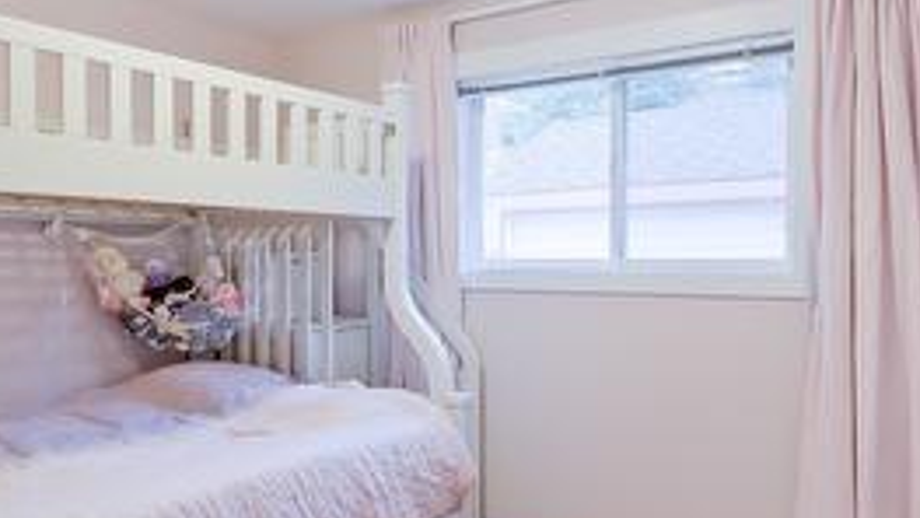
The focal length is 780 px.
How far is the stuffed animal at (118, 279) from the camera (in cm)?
292.6
